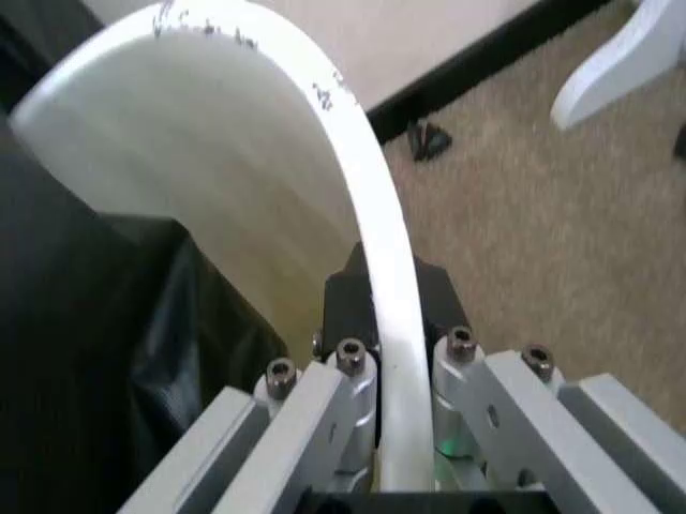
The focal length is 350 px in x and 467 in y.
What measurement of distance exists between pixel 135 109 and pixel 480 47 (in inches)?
17.13

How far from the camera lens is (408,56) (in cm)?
43.7

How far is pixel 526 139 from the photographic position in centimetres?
43.9

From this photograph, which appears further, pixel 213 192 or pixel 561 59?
pixel 561 59

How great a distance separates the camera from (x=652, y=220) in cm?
35.8

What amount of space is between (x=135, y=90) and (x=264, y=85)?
2.88 inches

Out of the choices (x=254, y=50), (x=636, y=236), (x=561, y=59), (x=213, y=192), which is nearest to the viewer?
(x=254, y=50)

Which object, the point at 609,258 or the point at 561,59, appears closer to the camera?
the point at 609,258

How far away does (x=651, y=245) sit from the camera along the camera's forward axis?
350 mm

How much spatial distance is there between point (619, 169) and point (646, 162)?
27mm

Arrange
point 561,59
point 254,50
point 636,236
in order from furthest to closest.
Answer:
point 561,59 → point 636,236 → point 254,50

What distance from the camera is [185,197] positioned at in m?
0.206

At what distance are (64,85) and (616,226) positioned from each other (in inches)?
18.62

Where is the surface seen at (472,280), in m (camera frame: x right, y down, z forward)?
(0.152, 0.018, 0.398)

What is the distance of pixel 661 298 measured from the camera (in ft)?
1.085

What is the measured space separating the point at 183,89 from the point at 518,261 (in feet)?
1.181

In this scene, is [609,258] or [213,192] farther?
[609,258]

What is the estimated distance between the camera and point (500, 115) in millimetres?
464

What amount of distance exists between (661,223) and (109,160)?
1.596 feet

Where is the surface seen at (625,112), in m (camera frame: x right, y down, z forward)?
(0.340, -0.129, 0.410)

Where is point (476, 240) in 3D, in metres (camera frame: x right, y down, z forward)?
(0.163, -0.016, 0.413)

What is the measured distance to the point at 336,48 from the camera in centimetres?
40.1

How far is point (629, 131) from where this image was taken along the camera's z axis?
1.313 ft
